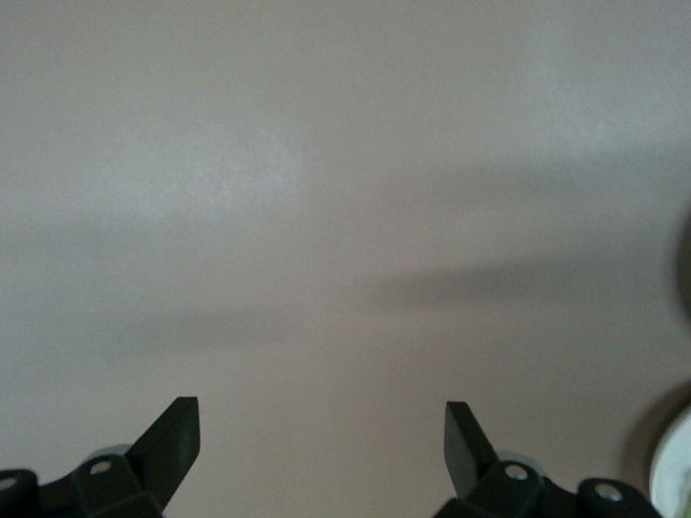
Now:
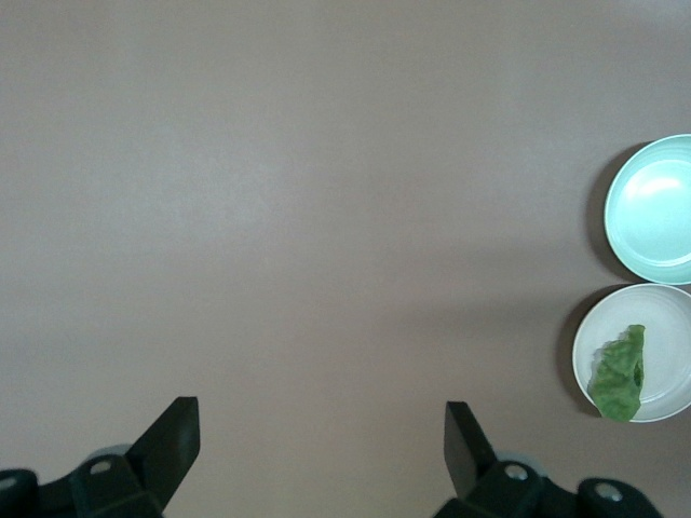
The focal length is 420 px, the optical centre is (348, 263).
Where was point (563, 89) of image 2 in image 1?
[643, 40]
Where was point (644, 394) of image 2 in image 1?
out of view
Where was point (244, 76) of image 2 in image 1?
[94, 57]
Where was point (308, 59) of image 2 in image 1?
[194, 21]
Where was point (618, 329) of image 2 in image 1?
out of view
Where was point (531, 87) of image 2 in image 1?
[585, 43]
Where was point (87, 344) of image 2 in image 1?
out of view
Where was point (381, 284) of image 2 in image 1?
[342, 376]
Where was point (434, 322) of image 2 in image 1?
[427, 427]
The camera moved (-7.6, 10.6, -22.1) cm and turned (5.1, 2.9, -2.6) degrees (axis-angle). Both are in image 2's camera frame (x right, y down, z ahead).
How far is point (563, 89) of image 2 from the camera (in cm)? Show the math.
Match in image 1: (643, 40)
Lens distortion: small
Without the rotation = (643, 40) rotated by (-5.1, -2.9, 2.6) degrees = (610, 104)
Parallax in x = 610 - 563 = 47 px
Pixels from centre = 610 - 348 = 262 px
Depth = (focal length × move right - pixels from centre × move ahead) / parallax = (420 × (-7.6) - 262 × (-22.1)) / 47 = (-3192 - (-5790.2)) / 47 = 2598.2 / 47 = 55.3 cm
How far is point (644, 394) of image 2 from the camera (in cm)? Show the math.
Match in image 1: out of view, so can't triangulate
Depth ≈ 59.6 cm
